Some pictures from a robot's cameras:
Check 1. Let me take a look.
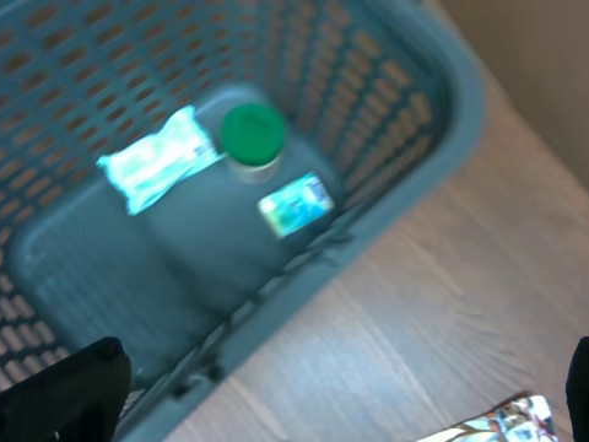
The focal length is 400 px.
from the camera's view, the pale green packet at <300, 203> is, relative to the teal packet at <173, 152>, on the right.
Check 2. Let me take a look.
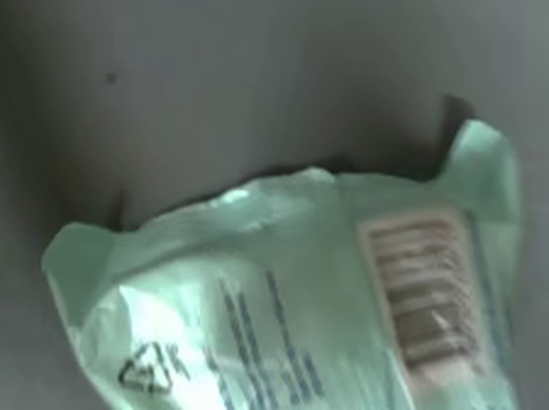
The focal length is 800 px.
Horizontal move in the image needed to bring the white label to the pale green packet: left.
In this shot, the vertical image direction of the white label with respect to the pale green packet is up.
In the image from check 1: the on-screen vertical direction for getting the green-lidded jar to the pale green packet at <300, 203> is down
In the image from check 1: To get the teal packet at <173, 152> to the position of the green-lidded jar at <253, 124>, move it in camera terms 10 cm right, 2 cm up and 4 cm back.
